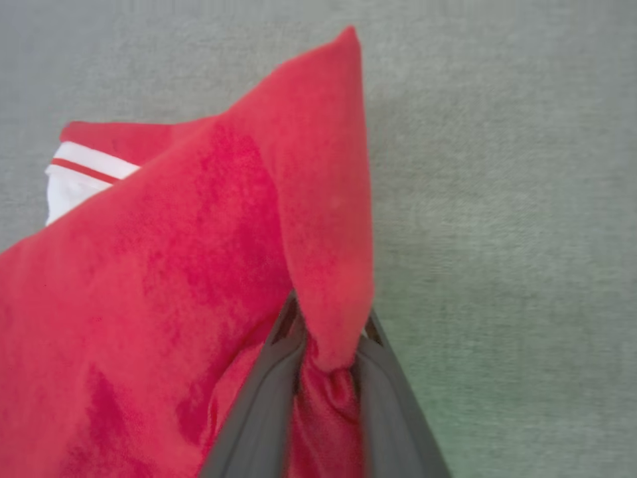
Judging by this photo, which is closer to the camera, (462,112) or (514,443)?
(514,443)

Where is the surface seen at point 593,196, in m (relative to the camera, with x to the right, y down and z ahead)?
(0.119, -0.018, 0.138)

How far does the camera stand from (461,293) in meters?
0.135

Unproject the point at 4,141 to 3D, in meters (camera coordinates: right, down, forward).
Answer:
(-0.190, -0.059, 0.199)

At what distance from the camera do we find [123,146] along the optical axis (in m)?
0.162

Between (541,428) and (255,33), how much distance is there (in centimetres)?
23.8

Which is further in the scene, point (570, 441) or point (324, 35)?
point (324, 35)

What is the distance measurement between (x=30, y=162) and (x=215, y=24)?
0.437ft

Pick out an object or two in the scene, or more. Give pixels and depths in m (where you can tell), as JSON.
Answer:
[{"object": "garment", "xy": [165, 299]}, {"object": "white sleeve", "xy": [78, 179], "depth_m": 0.158}]

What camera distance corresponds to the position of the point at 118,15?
220mm

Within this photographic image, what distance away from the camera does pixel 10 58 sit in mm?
226

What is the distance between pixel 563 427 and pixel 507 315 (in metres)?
0.048

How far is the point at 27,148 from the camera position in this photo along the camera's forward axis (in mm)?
193

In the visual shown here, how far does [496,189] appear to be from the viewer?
145mm

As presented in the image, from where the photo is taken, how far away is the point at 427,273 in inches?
5.47

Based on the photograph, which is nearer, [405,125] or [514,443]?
[514,443]

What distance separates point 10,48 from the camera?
23.1cm

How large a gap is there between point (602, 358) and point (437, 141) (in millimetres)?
114
